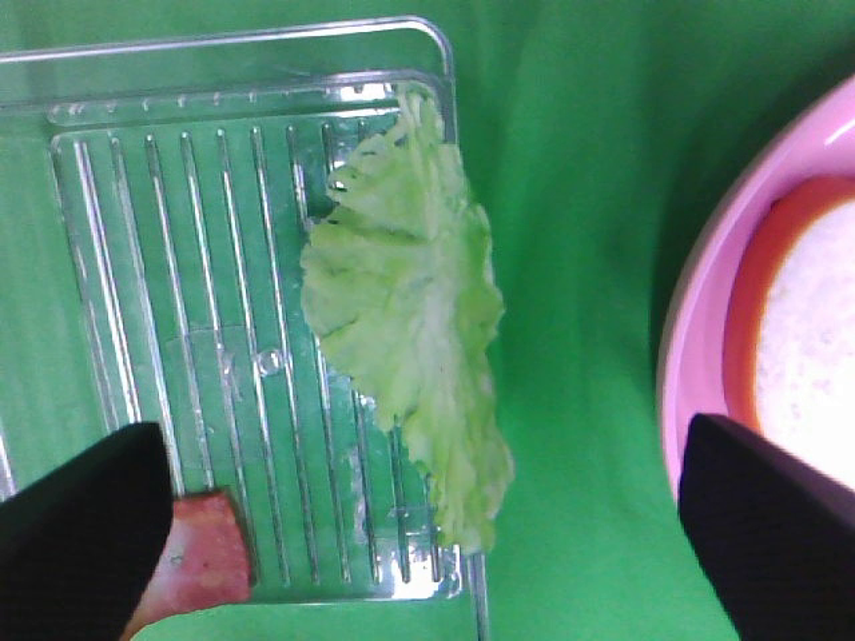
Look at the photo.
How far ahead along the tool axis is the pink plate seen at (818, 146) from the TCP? Roughly 8.1 centimetres.
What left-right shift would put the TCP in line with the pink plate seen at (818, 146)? Roughly 10.8 centimetres to the right.
